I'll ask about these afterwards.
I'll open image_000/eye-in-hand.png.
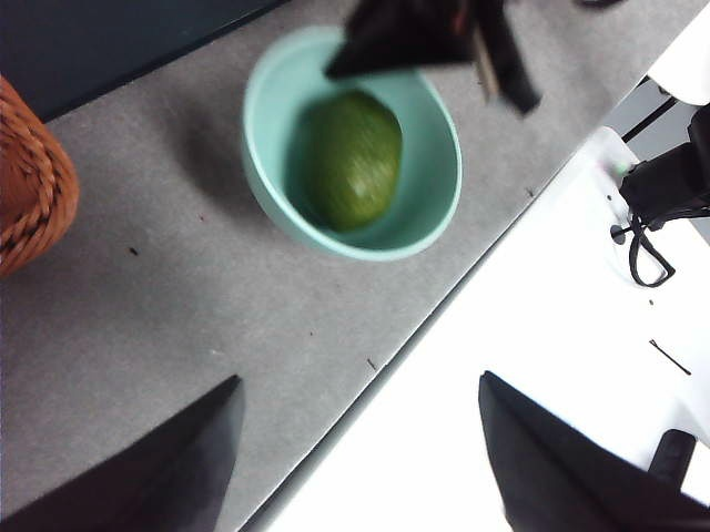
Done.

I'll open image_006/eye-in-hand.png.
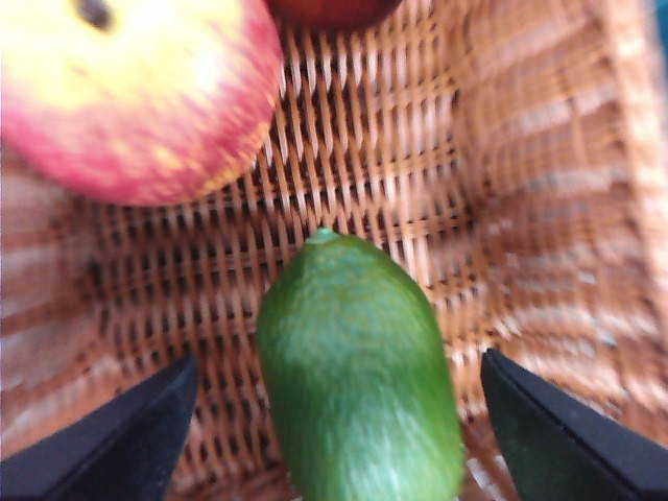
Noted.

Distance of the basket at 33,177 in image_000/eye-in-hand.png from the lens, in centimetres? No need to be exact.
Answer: 22 cm.
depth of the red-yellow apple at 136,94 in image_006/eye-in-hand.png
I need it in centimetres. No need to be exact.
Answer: 10 cm.
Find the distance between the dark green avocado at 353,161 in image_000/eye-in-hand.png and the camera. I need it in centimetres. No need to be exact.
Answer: 27 cm.
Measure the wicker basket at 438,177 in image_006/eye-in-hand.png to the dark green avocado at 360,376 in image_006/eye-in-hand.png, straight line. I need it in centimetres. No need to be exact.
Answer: 8 cm.
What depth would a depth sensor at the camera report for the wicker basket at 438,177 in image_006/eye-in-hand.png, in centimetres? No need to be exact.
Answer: 17 cm.
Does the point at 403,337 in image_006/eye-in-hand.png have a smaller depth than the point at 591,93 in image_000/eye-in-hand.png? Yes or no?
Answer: Yes.
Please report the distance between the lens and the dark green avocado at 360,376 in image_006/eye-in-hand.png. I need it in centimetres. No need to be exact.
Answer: 11 cm.
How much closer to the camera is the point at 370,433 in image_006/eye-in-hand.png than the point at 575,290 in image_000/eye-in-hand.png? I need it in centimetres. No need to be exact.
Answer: 32 cm.
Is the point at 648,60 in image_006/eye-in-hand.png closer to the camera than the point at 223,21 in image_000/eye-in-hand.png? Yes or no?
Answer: Yes.
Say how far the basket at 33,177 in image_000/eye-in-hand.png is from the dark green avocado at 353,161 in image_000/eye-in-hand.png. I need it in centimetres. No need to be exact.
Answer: 15 cm.
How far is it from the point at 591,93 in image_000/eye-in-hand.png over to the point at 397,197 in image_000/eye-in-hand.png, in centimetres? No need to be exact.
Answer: 33 cm.
